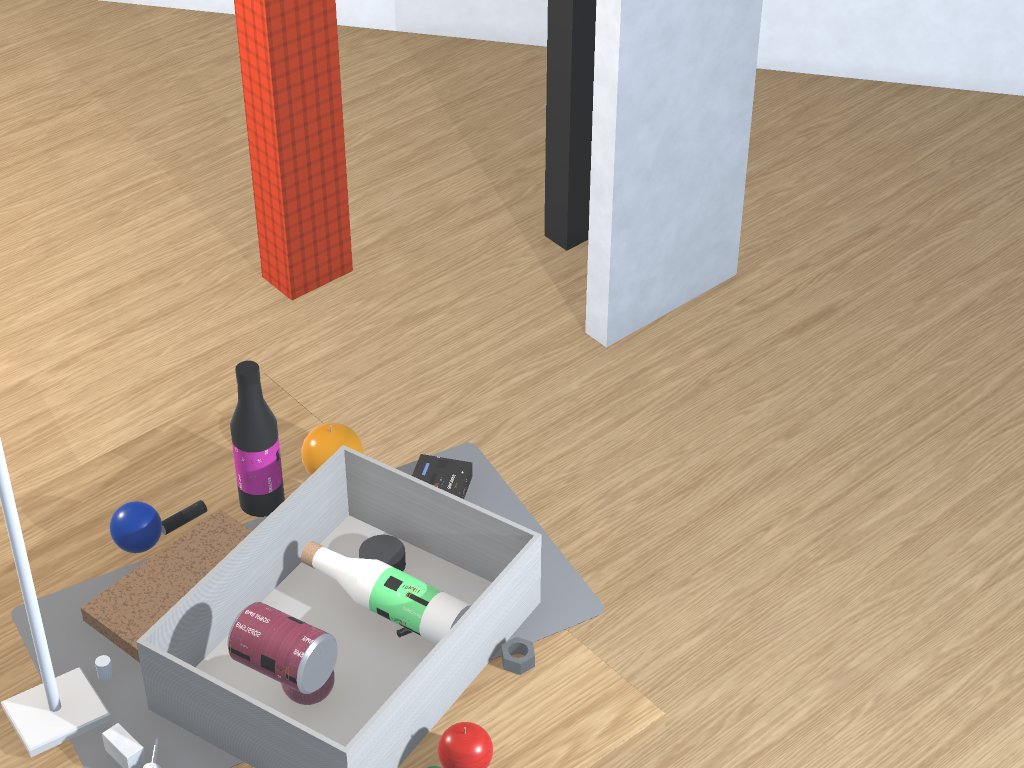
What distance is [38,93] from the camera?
4499 millimetres

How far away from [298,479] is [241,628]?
409 millimetres

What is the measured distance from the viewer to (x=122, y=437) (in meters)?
3.60

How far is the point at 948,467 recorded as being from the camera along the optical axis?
3.54m

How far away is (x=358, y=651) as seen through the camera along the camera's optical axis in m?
2.38

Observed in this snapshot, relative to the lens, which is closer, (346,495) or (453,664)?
(453,664)

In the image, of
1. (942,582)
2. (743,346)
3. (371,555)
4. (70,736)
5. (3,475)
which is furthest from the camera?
(743,346)

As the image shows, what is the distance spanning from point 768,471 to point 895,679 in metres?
0.52

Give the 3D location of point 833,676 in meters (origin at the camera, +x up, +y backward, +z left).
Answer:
(-0.475, -3.159, -0.522)

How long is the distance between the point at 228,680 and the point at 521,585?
372mm

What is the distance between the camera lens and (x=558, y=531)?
341.2 centimetres

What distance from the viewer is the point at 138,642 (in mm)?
2239

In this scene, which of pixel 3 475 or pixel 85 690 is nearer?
pixel 3 475

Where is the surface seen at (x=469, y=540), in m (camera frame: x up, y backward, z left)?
(-0.197, -2.451, 0.054)

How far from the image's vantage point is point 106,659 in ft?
7.69

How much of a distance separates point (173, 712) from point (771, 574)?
52.92 inches

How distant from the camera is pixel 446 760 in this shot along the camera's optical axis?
2.21 meters
